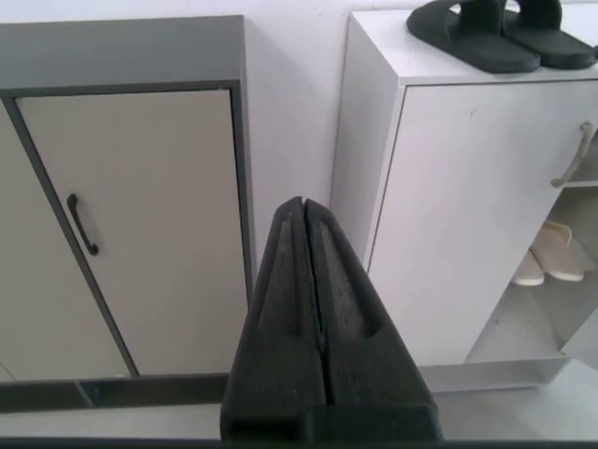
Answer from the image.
[request] From this vantage point, how far off is pixel [495, 152], in mm? Use a full sentence.
[reply] Pixel [495, 152] has a depth from the camera of 545mm.
[request] Determine whether pixel [400, 271] or pixel [563, 252] is closer to the camera. Use a full sentence.
[reply] Weighing pixel [400, 271] against pixel [563, 252] for camera distance, the nearer is pixel [400, 271].
[request] Looking at this photo, is pixel [440, 59] or pixel [540, 311] farther from where the picture was taken? Use a full sentence.
[reply] Given pixel [440, 59] and pixel [540, 311], the farther one from the lens is pixel [540, 311].
[request] What is the distance between the camera and pixel [456, 21], in mm? Use a full sentence.
[reply] The camera sees pixel [456, 21] at a depth of 594mm.
